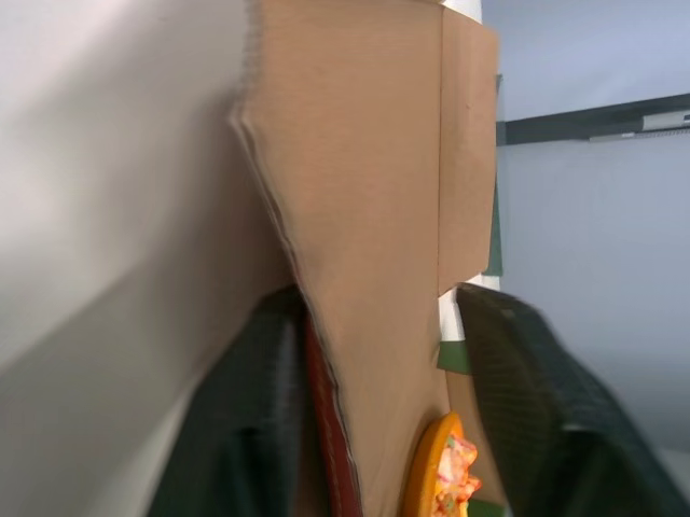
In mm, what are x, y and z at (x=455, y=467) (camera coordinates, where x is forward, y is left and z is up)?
(252, -65, -125)

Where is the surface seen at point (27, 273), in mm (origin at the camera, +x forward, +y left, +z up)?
(69, 53, -2)

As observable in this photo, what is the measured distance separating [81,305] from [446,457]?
0.223 meters

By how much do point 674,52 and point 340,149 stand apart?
2.727 feet

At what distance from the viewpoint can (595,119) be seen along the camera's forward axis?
0.746 meters

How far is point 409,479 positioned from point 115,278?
179mm

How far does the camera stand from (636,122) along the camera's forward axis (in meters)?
0.731

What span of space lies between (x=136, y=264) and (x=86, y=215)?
0.50 inches

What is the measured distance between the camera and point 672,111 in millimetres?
703

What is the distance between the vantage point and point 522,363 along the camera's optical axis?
68mm

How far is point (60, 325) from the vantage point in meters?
0.073

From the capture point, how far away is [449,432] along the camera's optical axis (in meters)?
0.242

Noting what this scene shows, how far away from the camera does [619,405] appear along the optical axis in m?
0.062

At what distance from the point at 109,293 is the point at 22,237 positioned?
17 millimetres

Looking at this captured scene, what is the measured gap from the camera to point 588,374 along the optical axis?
0.065 meters

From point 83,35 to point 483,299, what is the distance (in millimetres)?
90

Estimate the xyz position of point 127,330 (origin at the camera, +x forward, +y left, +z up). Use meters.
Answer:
(0.082, 0.043, -0.014)

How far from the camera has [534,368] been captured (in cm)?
6.6
